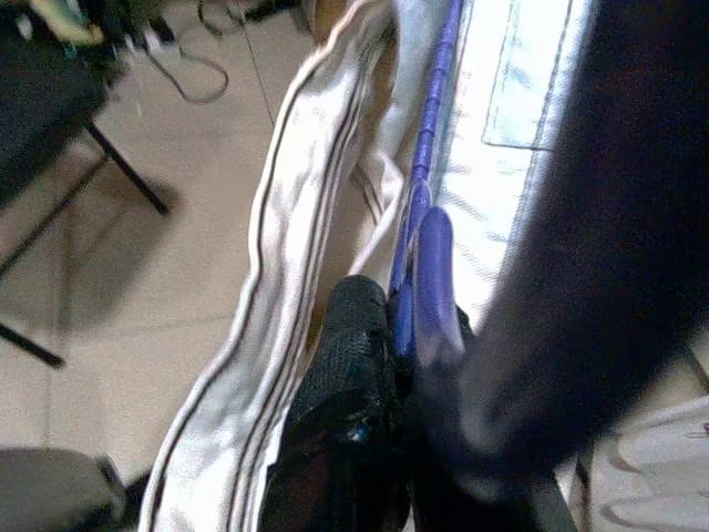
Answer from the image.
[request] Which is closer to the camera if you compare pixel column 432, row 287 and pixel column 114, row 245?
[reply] Going with pixel column 432, row 287.
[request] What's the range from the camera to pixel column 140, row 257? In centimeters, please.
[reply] 94.5 cm from the camera.
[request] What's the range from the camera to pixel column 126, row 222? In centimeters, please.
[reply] Estimated at 98.4 cm.
